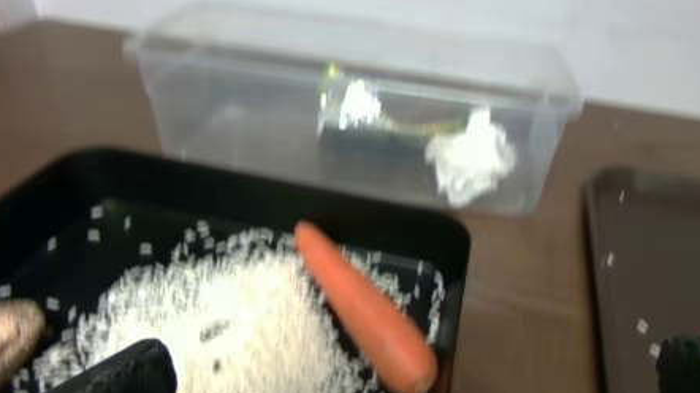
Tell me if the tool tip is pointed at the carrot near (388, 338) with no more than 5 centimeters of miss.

no

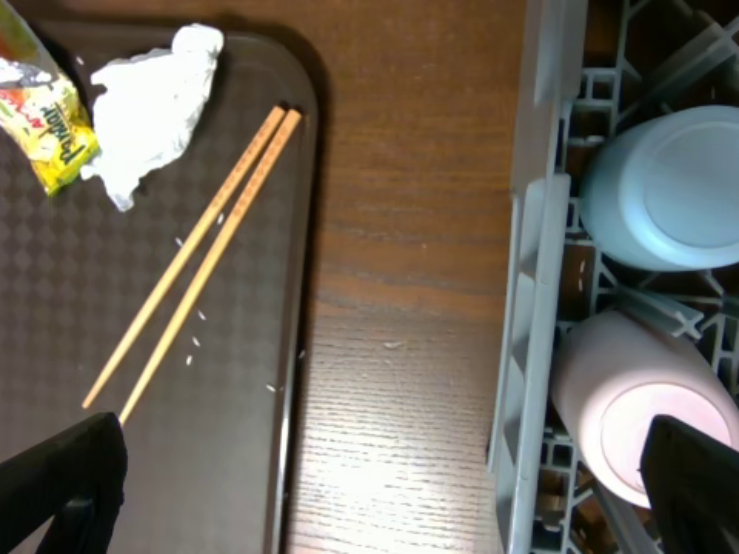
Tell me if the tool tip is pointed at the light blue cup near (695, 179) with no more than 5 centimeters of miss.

no

